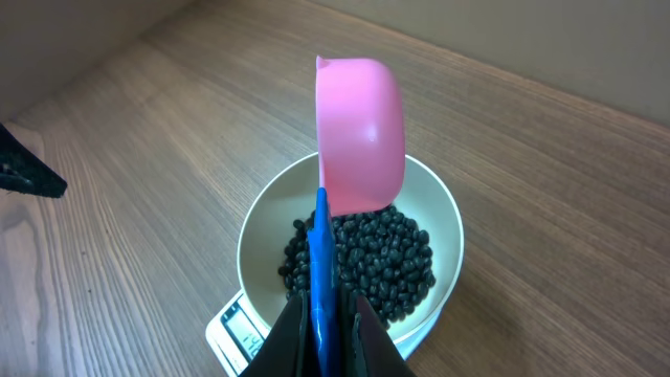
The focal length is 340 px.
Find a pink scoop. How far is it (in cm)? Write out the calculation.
Position in the image: (359, 103)
Opposite edges: (317, 136), (403, 132)
Span in pixels = sqrt((403 - 317)^2 + (136 - 132)^2) = 86 px
True span: about 3.2 cm
Distance from the camera = focal length * true span / span in pixels = 340 * 3.2 / 86 = 12.7 cm
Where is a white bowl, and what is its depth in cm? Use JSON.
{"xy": [285, 203], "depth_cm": 31.0}
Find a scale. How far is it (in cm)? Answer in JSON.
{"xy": [236, 333], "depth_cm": 31.7}
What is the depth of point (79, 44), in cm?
69.6
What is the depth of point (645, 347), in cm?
25.3
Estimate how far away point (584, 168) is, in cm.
34.1
